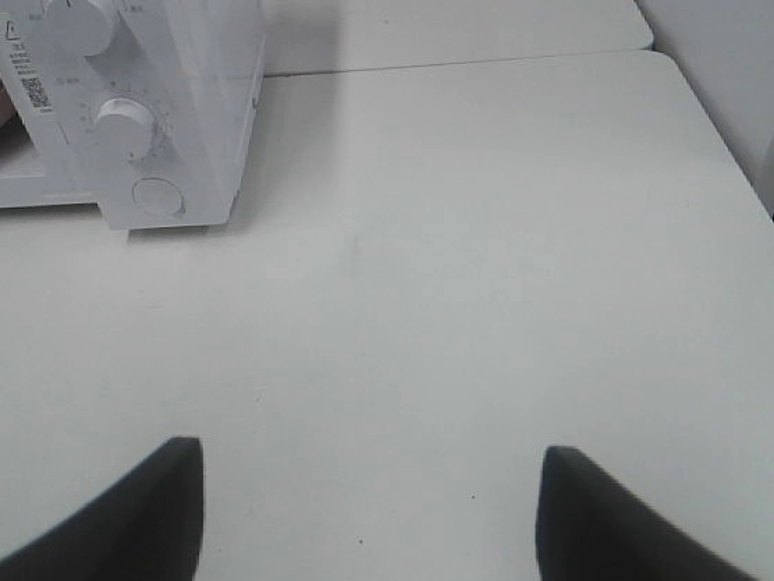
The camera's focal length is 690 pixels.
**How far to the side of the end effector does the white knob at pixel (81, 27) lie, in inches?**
left 6.4 inches

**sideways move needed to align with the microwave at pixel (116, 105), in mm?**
left 159 millimeters

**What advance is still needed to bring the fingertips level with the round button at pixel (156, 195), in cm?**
40.9 centimeters

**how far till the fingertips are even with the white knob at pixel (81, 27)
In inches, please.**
13.2 inches

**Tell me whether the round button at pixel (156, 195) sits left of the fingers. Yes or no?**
yes

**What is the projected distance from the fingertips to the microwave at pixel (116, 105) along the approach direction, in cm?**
36.7 centimeters

